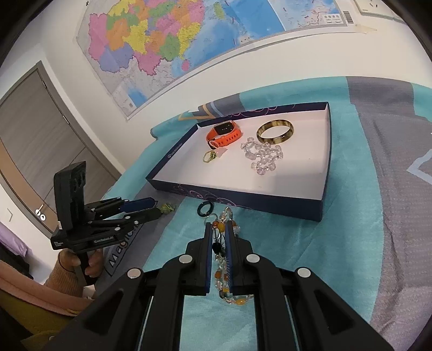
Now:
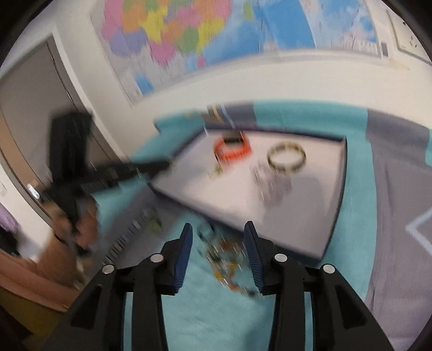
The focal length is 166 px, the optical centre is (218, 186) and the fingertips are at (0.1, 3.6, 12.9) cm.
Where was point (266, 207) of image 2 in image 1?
[261, 174]
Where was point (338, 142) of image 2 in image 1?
[322, 110]
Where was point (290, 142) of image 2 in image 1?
[277, 119]
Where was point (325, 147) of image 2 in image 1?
[310, 116]
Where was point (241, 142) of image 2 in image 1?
[231, 127]
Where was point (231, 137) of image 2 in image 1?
[221, 124]
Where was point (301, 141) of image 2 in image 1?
[287, 116]
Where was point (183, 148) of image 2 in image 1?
[179, 144]
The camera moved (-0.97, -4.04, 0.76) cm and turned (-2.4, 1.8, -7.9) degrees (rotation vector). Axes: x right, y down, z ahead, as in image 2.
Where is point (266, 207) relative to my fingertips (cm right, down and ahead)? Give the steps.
In image 1: (261, 174)
Lens distortion: small
Corrected for the turn = (261, 174) rotated by (2.4, -1.8, 7.9) degrees = (257, 173)
Disparity in y = 173 - 207 = -34 px
Pixels from centre = 173 - 186 = -13 px
Depth = (focal length * move down - pixels from centre * move ahead) / disparity = (166 * (-4.04) - (-13) * 0.76) / (-34) = (-670.64 - (-9.88)) / (-34) = -660.76 / (-34) = 19.4 cm
Right of the camera: about 5.9 cm
Down from the camera: about 2.6 cm
From the fingertips = (right, down, depth) - fingertips = (5.9, 2.6, 19.4) - (0.1, 3.6, 12.9) = (5.8, -1.0, 6.5) cm
Would the fingertips close on that exact spot? no
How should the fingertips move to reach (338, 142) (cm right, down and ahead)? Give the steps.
In image 1: (322, 110)
Lens distortion: too large to triangulate
Depth by eye: about 19.4 cm
Right of the camera: about 18.1 cm
Down from the camera: about -6.5 cm
From the fingertips = (right, down, depth) - fingertips = (18.1, -6.5, 19.4) - (0.1, 3.6, 12.9) = (18.0, -10.1, 6.5) cm
Would the fingertips close on that exact spot? no
